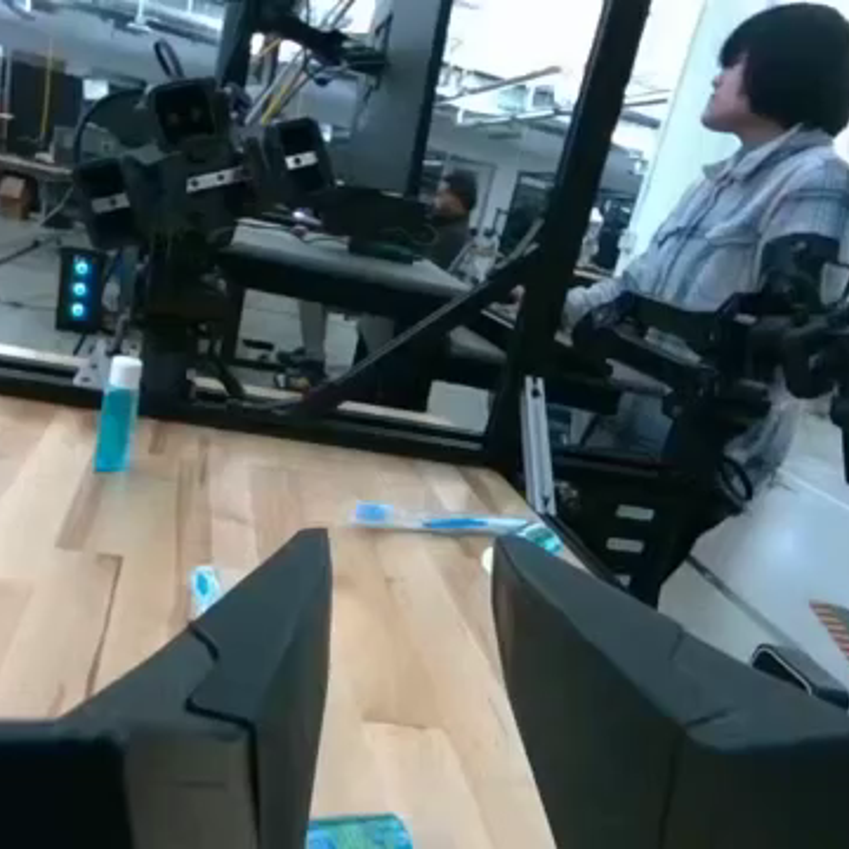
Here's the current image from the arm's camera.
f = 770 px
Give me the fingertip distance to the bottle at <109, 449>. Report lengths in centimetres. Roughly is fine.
41cm
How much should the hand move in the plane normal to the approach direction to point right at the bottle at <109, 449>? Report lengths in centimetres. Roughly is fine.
Left by 16cm; down by 12cm
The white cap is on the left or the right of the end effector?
Left
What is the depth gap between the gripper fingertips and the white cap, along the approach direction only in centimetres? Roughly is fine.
37cm
